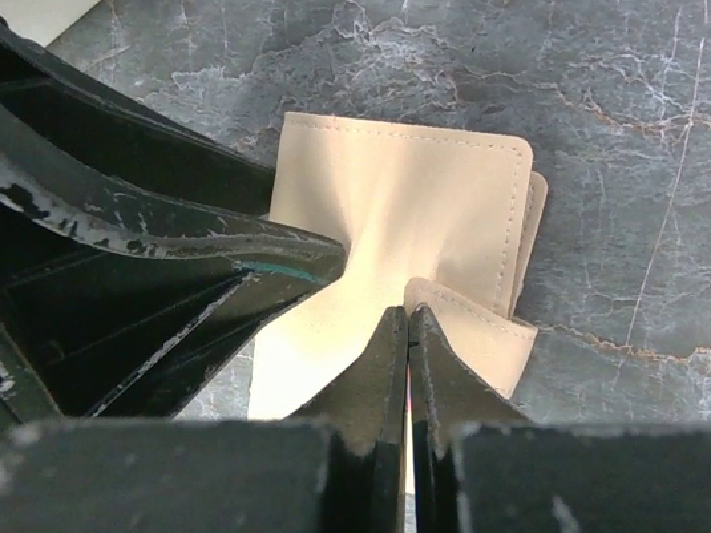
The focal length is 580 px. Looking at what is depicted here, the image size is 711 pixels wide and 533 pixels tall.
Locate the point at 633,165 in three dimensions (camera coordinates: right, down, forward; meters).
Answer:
(0.074, -0.027, 0.145)

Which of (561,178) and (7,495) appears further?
(561,178)

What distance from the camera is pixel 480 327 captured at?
0.157 meters

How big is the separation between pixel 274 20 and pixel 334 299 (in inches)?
3.46

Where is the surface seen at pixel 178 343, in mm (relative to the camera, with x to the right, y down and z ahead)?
(-40, 18, 137)

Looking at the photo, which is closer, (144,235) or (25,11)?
(144,235)

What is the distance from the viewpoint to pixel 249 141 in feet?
0.621

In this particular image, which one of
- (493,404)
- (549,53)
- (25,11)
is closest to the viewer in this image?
(493,404)

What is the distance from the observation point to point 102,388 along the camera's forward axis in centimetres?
11.9

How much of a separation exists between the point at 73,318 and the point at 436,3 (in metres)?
0.121

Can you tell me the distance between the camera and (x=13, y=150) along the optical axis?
0.073 m

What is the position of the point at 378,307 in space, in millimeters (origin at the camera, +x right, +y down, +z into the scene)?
(7, 12, 169)

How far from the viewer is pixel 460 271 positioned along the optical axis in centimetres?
15.7

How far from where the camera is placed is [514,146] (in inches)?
5.84

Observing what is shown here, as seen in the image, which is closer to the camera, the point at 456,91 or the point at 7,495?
the point at 7,495

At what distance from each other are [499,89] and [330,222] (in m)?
0.061

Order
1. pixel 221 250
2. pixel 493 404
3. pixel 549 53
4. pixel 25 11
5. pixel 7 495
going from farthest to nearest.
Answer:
pixel 25 11, pixel 549 53, pixel 221 250, pixel 493 404, pixel 7 495

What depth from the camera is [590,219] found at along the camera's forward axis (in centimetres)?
15.2

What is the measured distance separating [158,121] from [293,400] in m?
0.096

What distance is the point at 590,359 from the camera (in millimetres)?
158

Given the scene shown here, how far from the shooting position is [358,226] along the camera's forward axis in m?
0.166
